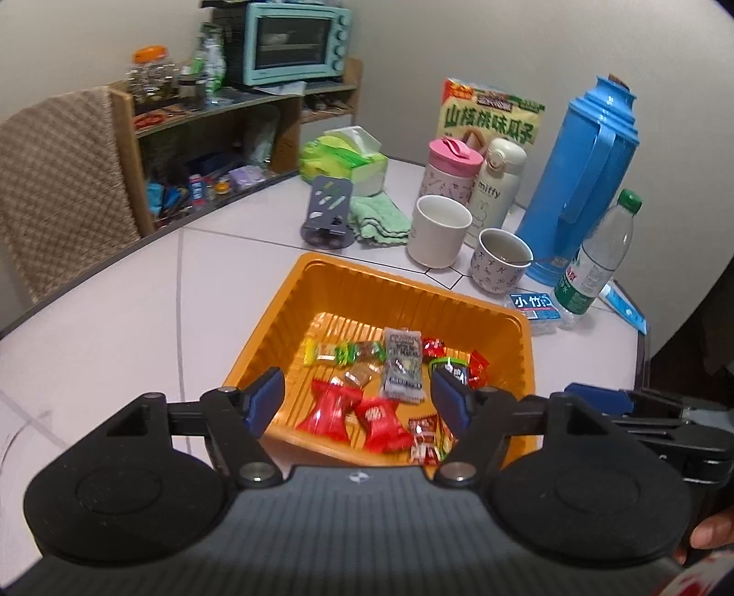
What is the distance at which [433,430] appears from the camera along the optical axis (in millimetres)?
311

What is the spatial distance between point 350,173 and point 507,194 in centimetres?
26.0

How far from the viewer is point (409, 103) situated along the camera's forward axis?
1147mm

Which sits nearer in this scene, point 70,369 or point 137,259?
point 70,369

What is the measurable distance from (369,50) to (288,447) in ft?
4.395

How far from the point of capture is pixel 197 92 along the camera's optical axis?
0.800m

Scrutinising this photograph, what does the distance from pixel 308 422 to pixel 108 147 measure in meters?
0.962

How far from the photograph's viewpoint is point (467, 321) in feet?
1.250

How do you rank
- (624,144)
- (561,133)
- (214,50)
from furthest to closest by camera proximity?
(214,50) → (561,133) → (624,144)

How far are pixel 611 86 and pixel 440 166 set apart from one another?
31.4cm

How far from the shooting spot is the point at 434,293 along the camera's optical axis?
37.5cm

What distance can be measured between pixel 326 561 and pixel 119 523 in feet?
0.119

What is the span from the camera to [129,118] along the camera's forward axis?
625 millimetres

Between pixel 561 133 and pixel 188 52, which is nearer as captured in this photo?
pixel 561 133

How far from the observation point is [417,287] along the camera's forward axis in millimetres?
377

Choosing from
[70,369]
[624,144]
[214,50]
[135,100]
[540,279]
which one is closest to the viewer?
[70,369]

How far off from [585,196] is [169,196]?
1056mm

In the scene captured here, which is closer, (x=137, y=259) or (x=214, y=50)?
(x=137, y=259)

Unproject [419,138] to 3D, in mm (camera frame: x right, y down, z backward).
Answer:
(238, -579, -1211)

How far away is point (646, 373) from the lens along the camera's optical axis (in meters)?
0.407

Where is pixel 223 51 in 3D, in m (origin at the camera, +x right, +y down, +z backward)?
(-0.455, -0.805, -0.886)

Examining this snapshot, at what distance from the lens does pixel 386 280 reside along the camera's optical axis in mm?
380

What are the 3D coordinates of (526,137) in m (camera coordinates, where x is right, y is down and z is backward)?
(0.316, -0.286, -0.541)
